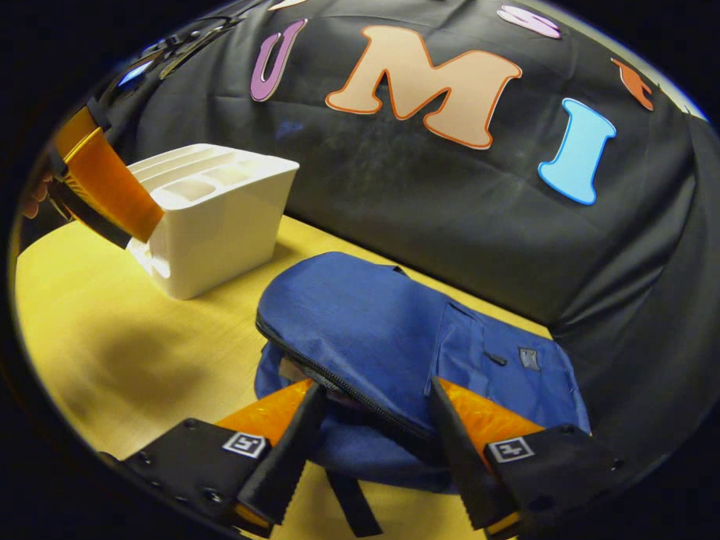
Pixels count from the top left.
The z-distance from the camera to the point at <501, 270> is 0.48 metres.
Measured from the camera, the point at <252, 320> is 0.29 metres away.
Measured point to point, the point at <501, 270> and the point at <455, 201> are 0.20 metres apart.
Looking through the camera, the point at <448, 213> is about 0.47 metres away.
